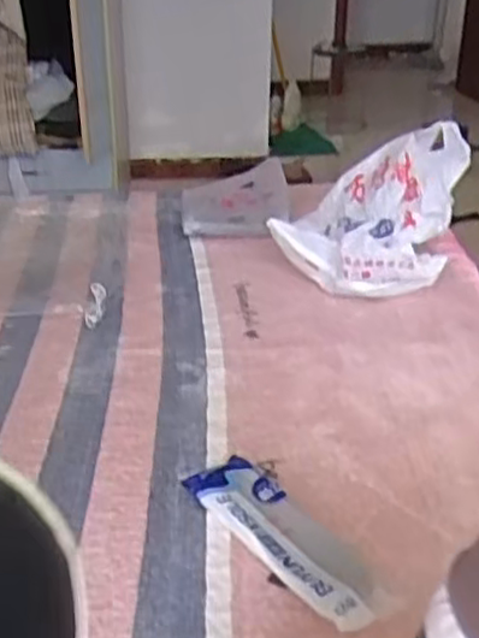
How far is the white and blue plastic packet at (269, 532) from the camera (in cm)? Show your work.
Endpoints: (202, 470), (376, 619)
Actual size ≈ 27.2 cm
Size in pixels = √((376 - 202)² + (619 - 470)²) = 229 px
Focal length ≈ 810 px
Distance from the camera = focal length × actual size / size in pixels = 810 × 27.2 / 229 = 96.2 cm
